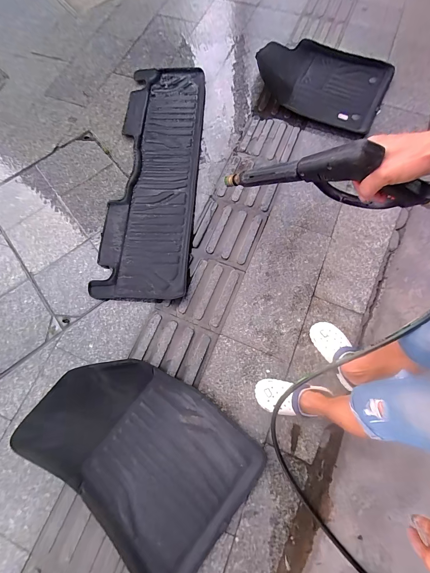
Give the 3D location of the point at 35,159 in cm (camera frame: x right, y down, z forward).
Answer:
(-95.9, -68.2, 141.1)

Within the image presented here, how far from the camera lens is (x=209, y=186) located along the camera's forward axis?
4.210 feet

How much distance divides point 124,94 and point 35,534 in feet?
6.444

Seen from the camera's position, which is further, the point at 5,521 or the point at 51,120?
the point at 51,120

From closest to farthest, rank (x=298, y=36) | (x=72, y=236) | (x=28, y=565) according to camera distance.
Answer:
(x=28, y=565)
(x=72, y=236)
(x=298, y=36)

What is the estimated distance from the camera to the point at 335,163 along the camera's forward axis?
0.373 metres

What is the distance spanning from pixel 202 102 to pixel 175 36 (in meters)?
0.498

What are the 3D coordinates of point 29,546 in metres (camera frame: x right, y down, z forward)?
(-0.615, 0.861, 0.872)

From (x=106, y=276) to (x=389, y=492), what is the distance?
1.345 metres

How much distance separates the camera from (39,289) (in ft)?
3.812

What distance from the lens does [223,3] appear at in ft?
4.737

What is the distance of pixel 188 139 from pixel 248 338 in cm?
104.3

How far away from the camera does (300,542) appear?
0.880 meters

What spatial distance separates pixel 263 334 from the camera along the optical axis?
3.523 feet

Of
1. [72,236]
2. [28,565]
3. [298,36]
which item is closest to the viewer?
[28,565]

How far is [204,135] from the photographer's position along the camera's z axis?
1.349 m

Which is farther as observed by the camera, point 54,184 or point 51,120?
point 51,120

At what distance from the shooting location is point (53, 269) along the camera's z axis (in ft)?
3.910

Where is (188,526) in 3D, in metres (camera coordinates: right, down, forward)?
(-0.085, 0.777, 0.854)

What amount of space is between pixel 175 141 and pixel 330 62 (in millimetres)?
904

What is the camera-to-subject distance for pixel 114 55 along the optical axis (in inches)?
60.72

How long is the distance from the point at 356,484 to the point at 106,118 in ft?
6.555

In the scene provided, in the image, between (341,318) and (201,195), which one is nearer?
(341,318)
